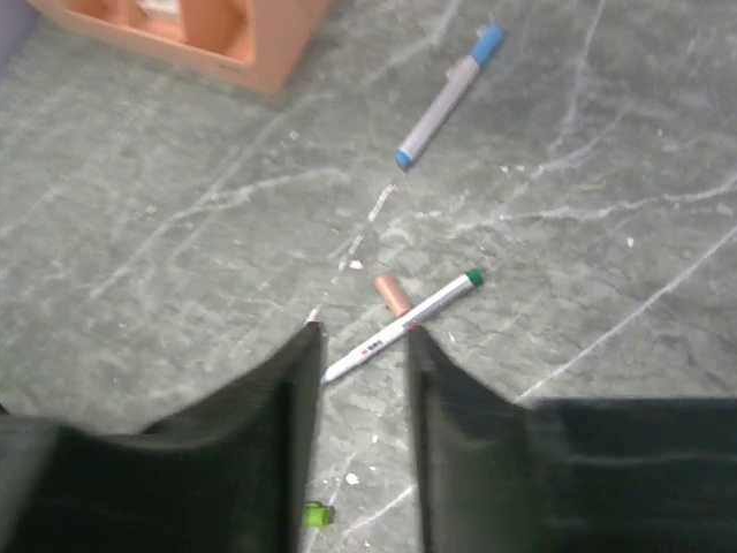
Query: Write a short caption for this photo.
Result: Gripper above pens on a grey marbled surface
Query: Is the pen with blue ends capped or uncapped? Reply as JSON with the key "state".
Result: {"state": "capped"}
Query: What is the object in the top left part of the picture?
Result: It is an orange box or tray divided into compartments.
Query: Relative to the camera, is point column 188, row 275 farther off than the green cap at column 318, row 515?
Result: yes
